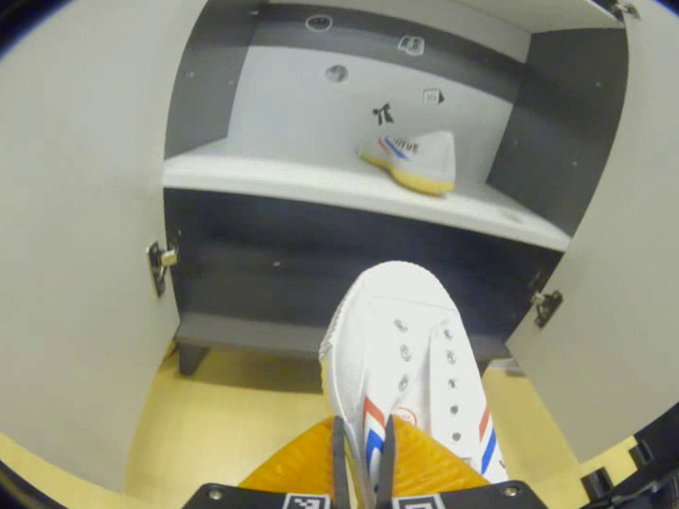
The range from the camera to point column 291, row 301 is 12 inches.
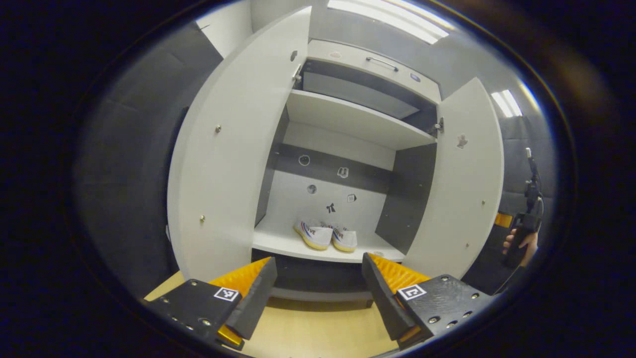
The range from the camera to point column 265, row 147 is 13 inches.
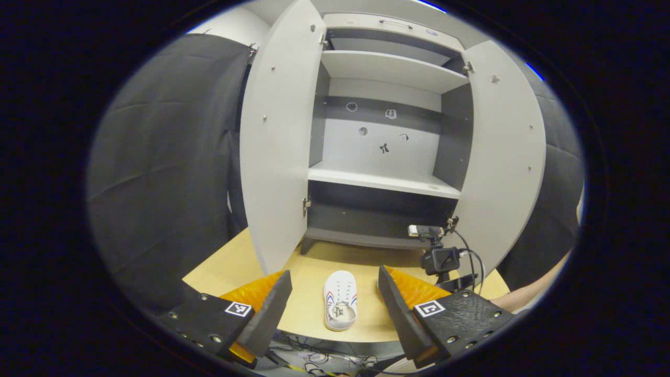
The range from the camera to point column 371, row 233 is 20 inches.
